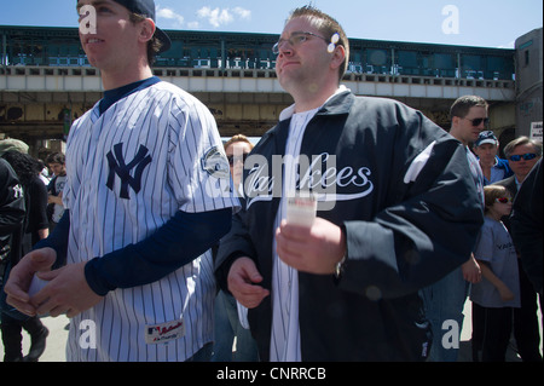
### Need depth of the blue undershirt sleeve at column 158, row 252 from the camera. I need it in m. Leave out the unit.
0.893

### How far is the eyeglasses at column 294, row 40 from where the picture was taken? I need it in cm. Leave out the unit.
108.5

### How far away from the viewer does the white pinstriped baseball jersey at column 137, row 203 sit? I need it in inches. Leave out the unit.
37.4

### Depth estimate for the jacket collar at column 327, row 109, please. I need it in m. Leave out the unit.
0.968

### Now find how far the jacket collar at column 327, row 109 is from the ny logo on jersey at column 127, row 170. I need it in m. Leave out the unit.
0.520

